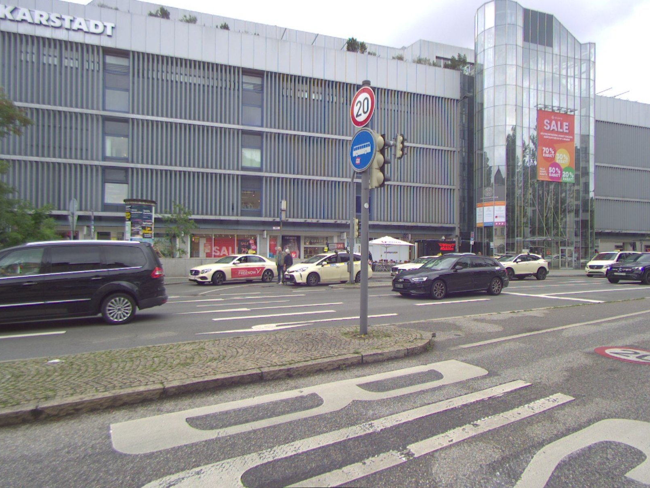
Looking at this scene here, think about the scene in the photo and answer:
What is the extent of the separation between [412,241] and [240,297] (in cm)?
2740

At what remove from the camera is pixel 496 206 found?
38831 mm

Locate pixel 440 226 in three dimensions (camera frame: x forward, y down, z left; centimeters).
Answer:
(4369, -182, -1268)

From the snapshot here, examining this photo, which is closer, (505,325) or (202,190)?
(505,325)

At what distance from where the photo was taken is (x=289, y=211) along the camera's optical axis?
3829cm

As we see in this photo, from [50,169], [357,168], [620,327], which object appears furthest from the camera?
[50,169]

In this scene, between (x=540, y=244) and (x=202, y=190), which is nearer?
(x=202, y=190)

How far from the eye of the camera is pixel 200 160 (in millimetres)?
35786

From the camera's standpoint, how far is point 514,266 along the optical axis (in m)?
24.3

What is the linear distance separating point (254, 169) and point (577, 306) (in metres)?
30.6

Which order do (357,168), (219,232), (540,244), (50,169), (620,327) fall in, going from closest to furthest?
(357,168)
(620,327)
(50,169)
(540,244)
(219,232)

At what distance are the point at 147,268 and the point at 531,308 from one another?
348 inches

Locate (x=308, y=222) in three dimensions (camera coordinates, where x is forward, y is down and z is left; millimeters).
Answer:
(38985, -2018, 1602)

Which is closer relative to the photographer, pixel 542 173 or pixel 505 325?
pixel 505 325

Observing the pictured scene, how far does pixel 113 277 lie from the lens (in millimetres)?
8316

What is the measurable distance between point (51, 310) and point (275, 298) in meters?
5.98

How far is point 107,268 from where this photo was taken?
8.26 meters

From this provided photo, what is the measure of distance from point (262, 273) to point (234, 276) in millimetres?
1695

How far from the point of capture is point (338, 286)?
55.2 feet

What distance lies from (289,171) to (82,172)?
17.1 m

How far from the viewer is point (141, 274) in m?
8.61

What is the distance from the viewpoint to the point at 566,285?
56.7 ft

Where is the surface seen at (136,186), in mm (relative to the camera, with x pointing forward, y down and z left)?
(34182, -4686, 16092)
